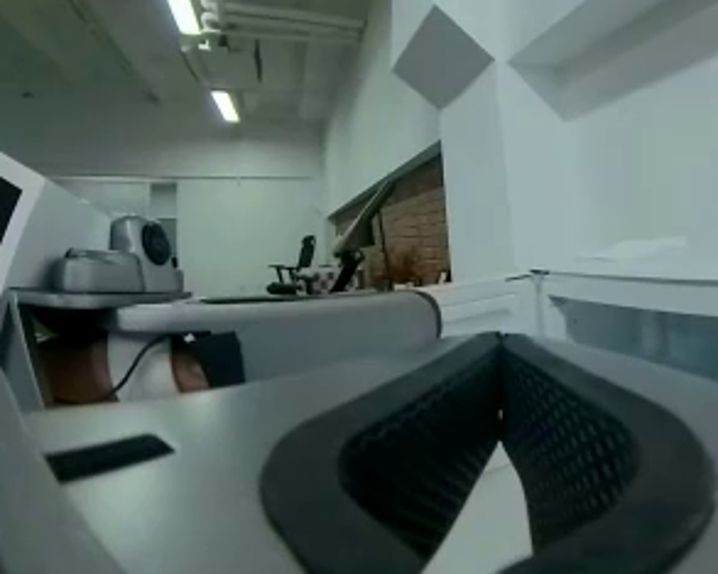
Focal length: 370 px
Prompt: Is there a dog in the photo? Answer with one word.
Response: No

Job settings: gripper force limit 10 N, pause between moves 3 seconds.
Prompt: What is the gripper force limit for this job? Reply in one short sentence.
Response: The gripper force limit is 10 N.

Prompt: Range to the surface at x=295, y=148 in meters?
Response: 5.26 metres

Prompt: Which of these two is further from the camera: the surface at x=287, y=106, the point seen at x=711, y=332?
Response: the surface at x=287, y=106

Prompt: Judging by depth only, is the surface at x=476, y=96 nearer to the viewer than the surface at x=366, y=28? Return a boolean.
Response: true

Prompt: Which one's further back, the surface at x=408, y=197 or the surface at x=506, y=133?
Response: the surface at x=408, y=197

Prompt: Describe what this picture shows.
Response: A dark gripper with textured inner pads reaches over a grey surface in a white-walled room with ceiling lights, a brick section of wall and a black office chair in the background.

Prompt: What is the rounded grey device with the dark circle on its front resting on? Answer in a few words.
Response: On a grey surface

